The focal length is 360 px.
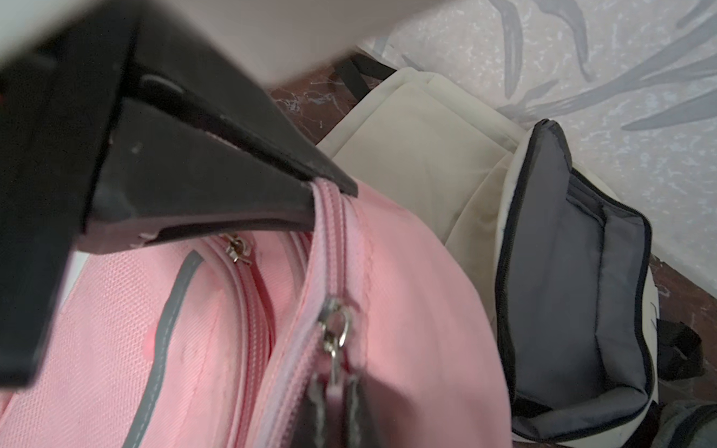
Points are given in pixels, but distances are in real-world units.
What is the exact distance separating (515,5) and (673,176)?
0.268 metres

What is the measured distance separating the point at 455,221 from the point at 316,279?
34.3cm

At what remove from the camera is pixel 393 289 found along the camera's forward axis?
0.345ft

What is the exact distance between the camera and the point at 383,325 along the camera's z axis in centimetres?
10.0

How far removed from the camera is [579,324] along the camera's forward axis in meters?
0.405

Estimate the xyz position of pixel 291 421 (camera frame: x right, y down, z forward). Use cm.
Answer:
(-1.6, 4.1, 8.5)

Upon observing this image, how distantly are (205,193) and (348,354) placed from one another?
0.165ft

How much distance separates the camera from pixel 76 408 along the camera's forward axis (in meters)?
0.172

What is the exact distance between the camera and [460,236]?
1.322ft

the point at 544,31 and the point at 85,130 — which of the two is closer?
the point at 85,130

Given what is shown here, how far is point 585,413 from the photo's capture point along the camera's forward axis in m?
0.333

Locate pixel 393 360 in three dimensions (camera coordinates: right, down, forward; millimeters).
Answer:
(9, 32, 98)

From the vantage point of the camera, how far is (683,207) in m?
0.475

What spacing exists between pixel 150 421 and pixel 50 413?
2.41 inches

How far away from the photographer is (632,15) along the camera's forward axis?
0.379 metres

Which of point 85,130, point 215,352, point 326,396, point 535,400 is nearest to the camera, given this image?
point 85,130

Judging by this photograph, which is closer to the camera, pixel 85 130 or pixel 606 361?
pixel 85 130

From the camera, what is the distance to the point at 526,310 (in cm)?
37.0

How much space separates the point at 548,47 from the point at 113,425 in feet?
1.713

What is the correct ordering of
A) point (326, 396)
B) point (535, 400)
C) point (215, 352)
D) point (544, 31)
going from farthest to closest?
1. point (544, 31)
2. point (535, 400)
3. point (215, 352)
4. point (326, 396)

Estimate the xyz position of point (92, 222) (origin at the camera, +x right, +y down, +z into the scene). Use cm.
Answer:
(-4.6, 0.0, 6.0)

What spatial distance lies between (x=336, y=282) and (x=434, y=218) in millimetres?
328

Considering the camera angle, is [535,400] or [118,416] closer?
[118,416]
